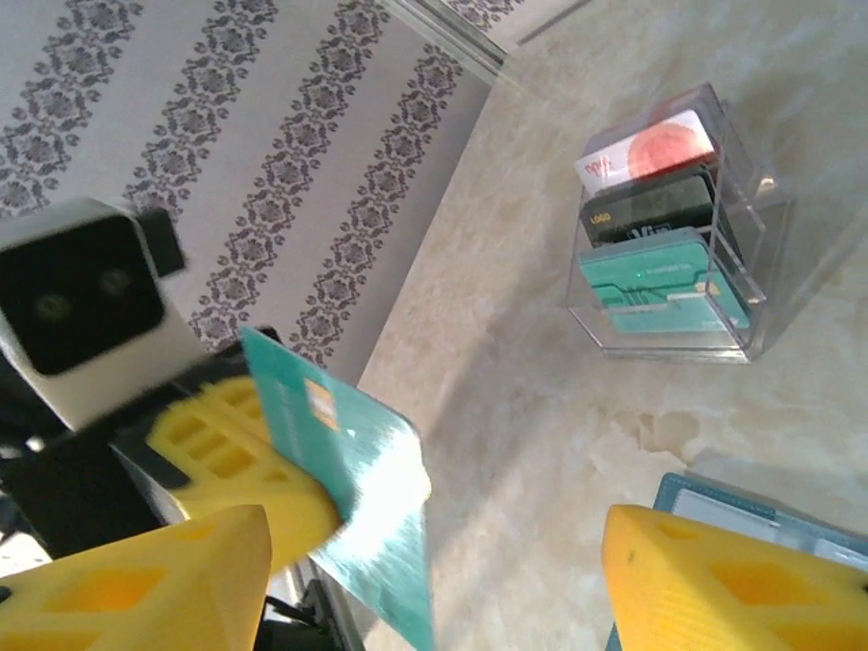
Input: Straight-line distance, gripper fingertips to the whitish-red card at column 650, row 151? Use metres. Number only.
Output: 0.264
Input: Say whether the black card at column 650, row 209 is less than 0.5 meters from the pincer tips.
Output: yes
Input: What direction, left or right, puts the gripper in line with the wallet at column 760, row 506?
Output: right
Input: Report the distance the wallet at column 760, row 506 lies ahead of the fingertips along the gripper's heading. Use metres. Number only.
Output: 0.105
